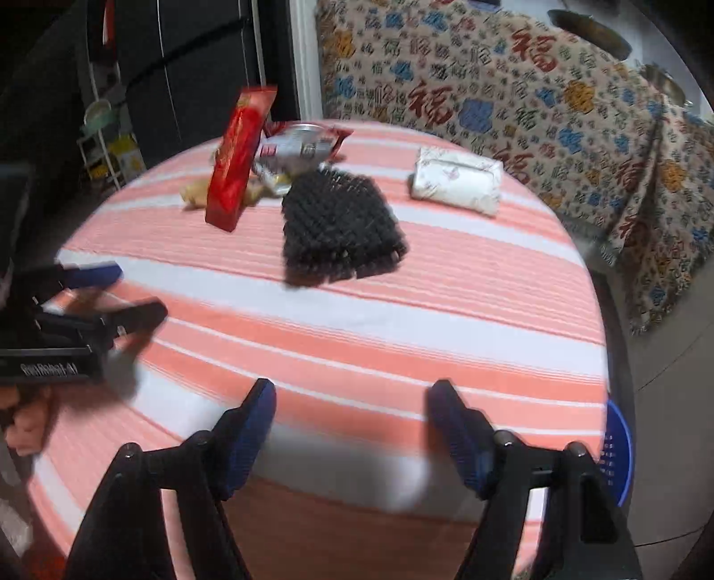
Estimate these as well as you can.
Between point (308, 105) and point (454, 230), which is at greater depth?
point (308, 105)
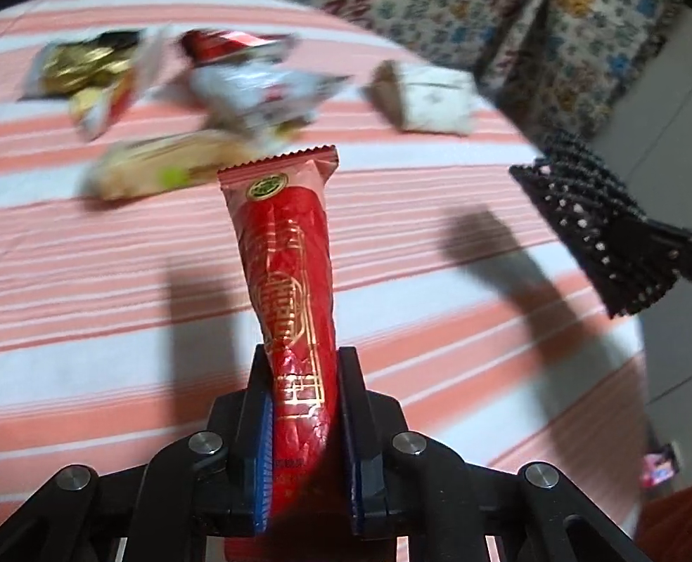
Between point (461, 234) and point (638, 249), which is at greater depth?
point (461, 234)
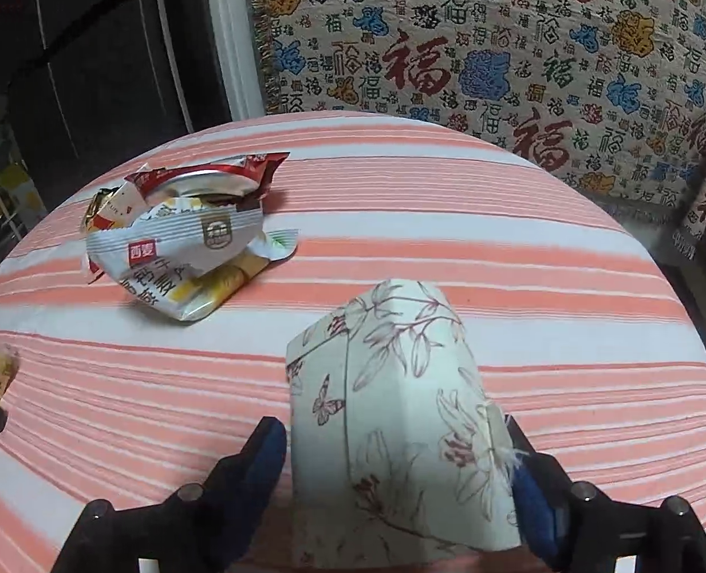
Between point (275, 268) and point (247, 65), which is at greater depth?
point (247, 65)
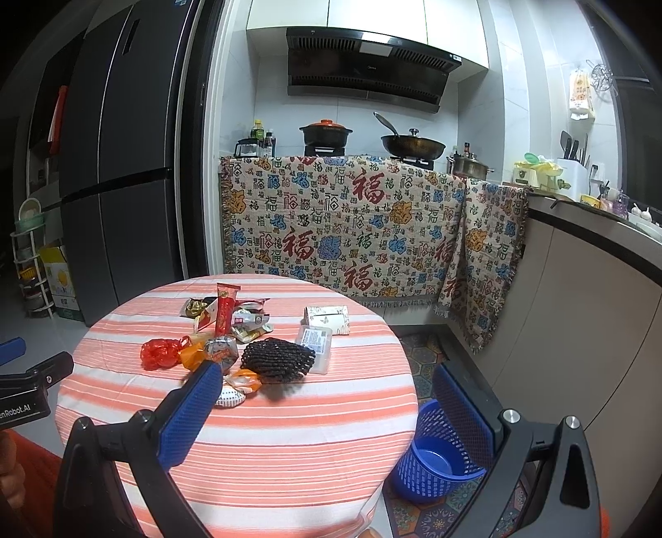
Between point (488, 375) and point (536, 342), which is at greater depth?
point (488, 375)
